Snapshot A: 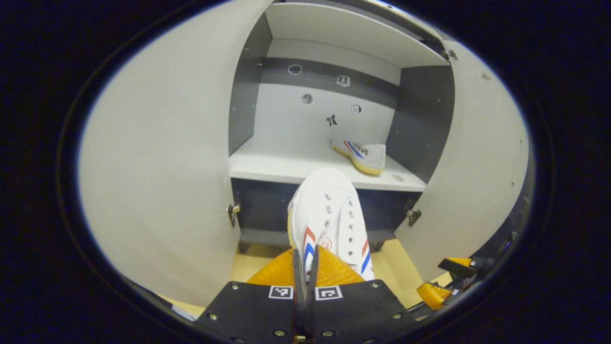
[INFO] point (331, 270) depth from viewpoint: 3.5 in
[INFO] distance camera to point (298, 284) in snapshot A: 2.9 in
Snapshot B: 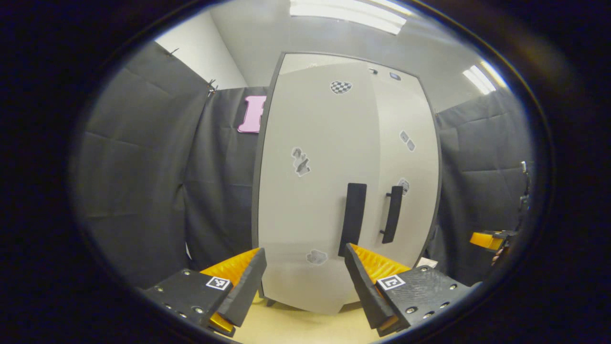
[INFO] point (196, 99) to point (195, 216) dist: 37.1 in
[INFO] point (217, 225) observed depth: 32.1 in
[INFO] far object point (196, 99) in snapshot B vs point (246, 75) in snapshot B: Point (246, 75) in snapshot B
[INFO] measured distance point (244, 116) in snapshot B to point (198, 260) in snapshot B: 48.9 in
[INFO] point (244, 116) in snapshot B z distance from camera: 37.1 in
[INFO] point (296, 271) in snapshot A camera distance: 3.5 in
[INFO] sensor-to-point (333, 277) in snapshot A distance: 3.1 in
